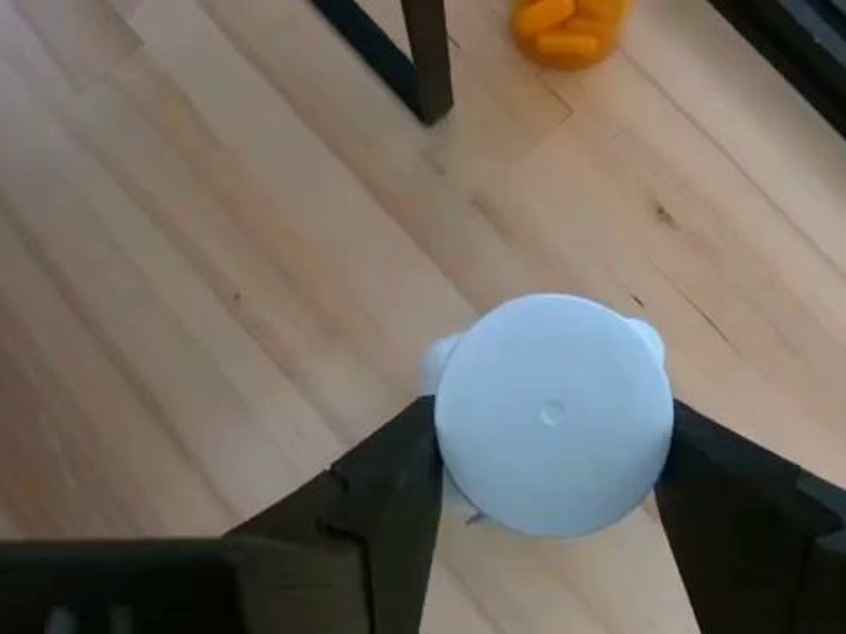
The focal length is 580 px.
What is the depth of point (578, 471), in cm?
9.5
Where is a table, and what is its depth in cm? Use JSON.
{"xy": [148, 317], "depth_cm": 17.6}
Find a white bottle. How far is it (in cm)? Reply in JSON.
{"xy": [552, 414], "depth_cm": 9.7}
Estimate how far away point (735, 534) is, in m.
0.07
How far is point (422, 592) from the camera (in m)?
0.09
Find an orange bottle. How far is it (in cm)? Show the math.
Position in the image: (568, 27)
Edges: (513, 35), (619, 35)
Size in the image = 619 − 513 = 106 px
Physical size ≈ 3.4 cm
Depth = focal length × physical size / size in the image = 580 × 3.4 / 106 = 18.6 cm
